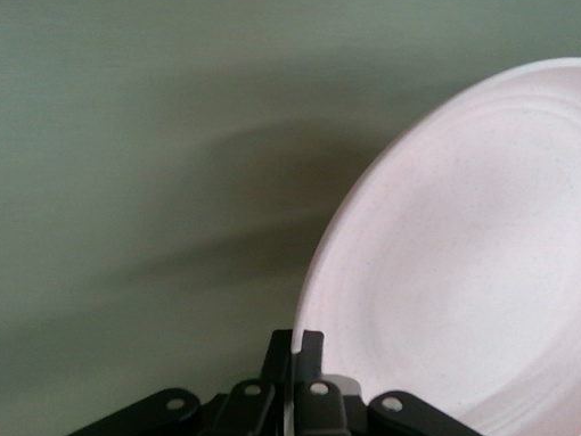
What's the distance from my viewpoint to the spot at (244,253)? In m, please.
Answer:
0.253 m
Under 0.1 m from the camera, the spot at (161,347)? True or false?
Answer:
false
Camera distance of the spot at (57,257)? In m, please.
Answer:
0.228 m
How far would I have to move to get from the spot at (375,200) to the pink plate at pixel (513,261) in a straight line? In m, please.
Answer:
0.077 m
What's the distance to the spot at (404,30) from the camera position? In m, please.
Answer:
0.244 m
please estimate depth for the spot at (375,200)
In m, please.
Answer:
0.151 m
What's the distance from my viewpoint to the pink plate at pixel (513,261)? In m, please.
Answer:
0.182 m
